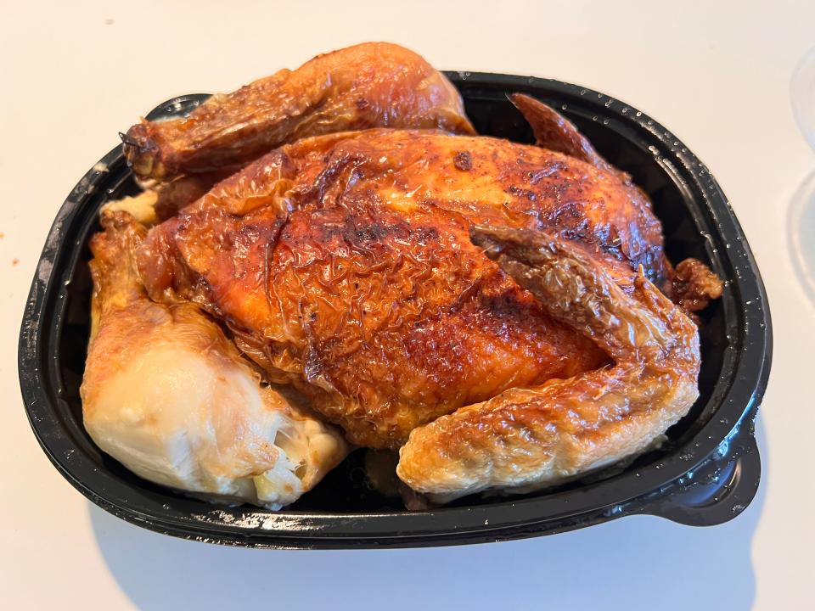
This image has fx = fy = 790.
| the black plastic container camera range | 28.7 cm |
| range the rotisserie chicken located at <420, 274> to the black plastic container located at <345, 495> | 8.9 cm |
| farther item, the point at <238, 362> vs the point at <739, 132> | The point at <739, 132> |
